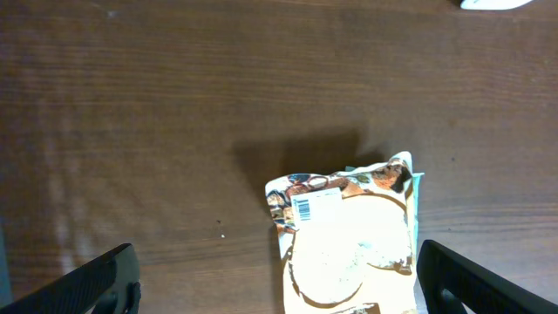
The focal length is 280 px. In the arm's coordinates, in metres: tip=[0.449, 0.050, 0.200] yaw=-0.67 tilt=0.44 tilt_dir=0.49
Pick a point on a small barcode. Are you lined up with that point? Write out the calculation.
Small barcode: at (302, 204)
Spot straight below the gripper: (241, 179)
Error right in the image ≈ 0.057 m
Error up in the image ≈ -0.021 m
Image right, in the arm's axes = (cos(yaw), sin(yaw)) = (cos(-0.67), sin(-0.67)) = (0.784, -0.621)
Image up, in the arm's axes = (-sin(yaw), cos(yaw)) = (0.621, 0.784)
Move = error right × image right + error up × image up = 0.057 × (0.784, -0.621) + (-0.021) × (0.621, 0.784) = (0.032, -0.052) m
Goal = tip + move = (0.449, 0.050) + (0.032, -0.052) = (0.481, -0.002) m
Length of the move = √(0.032² + (-0.052)²) = 0.061 m
Lined up (within 0.02 m)? 0.061 ≥ 0.02, so no
